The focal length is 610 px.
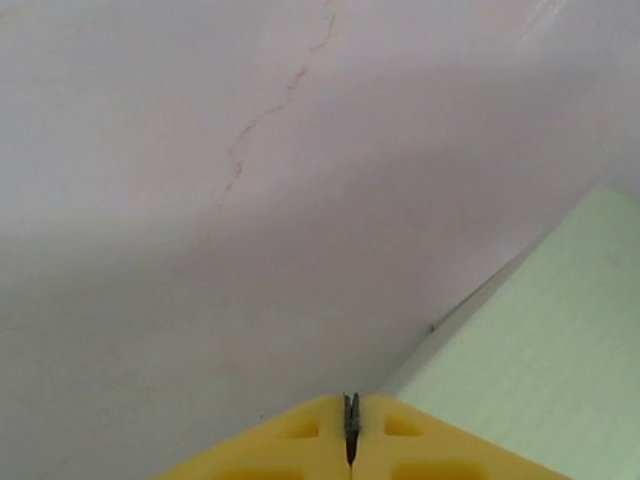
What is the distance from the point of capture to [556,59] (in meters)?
0.35

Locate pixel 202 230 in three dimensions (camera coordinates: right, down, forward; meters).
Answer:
(-0.043, -0.004, 0.222)

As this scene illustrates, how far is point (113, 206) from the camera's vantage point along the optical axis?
21.3 cm

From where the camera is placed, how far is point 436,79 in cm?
30.6

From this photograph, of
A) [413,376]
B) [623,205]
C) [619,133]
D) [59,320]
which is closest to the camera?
[413,376]

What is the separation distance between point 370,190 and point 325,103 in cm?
4.6

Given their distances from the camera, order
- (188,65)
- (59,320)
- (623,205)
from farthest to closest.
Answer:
(188,65)
(59,320)
(623,205)

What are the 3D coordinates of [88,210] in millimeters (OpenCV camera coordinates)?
(-79, -10, 210)

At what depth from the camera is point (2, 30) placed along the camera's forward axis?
0.745 ft

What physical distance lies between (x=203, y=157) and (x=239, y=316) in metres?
0.07

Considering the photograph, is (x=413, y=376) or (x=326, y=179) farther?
(x=326, y=179)

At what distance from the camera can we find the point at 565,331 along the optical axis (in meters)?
0.13

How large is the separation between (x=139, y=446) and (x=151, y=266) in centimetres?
5.8

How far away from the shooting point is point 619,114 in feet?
1.17

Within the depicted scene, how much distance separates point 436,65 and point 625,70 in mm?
157

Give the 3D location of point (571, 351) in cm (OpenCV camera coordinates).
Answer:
(5.2, 2.3, 12.5)

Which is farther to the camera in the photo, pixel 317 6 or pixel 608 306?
pixel 317 6

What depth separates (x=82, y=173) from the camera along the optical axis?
0.21 metres

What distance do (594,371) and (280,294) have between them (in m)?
0.12

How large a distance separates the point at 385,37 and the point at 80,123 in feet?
0.52

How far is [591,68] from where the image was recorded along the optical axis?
1.200ft

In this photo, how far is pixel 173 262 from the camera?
213 millimetres

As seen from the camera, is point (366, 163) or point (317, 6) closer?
point (366, 163)
